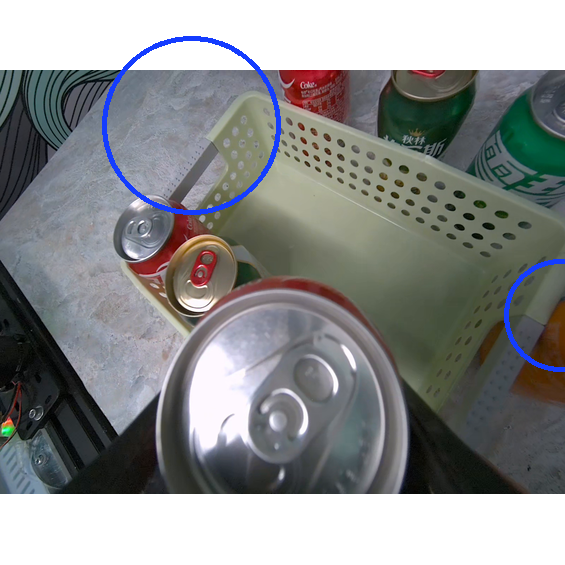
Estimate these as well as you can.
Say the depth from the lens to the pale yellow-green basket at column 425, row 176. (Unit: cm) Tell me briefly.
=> Roughly 19.0 cm.
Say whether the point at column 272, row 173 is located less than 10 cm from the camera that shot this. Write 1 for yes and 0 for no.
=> 0
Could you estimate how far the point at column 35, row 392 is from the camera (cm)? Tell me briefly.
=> I'd estimate 30.0 cm.
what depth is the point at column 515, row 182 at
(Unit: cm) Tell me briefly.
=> Roughly 16.8 cm from the viewpoint.
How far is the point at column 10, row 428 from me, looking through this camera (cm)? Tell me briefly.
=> It's roughly 29.7 cm from the lens.
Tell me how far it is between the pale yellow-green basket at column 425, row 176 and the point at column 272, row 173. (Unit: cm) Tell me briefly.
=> Best guess: 18.5 cm.
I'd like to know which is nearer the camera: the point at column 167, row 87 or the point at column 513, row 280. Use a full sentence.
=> It looks like the point at column 513, row 280 is nearer.
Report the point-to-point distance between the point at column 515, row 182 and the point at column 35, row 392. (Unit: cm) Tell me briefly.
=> roughly 53.1 cm
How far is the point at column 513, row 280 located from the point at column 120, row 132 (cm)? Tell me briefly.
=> Approximately 60.9 cm.
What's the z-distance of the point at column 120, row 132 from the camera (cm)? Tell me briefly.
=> Maybe 44.5 cm.
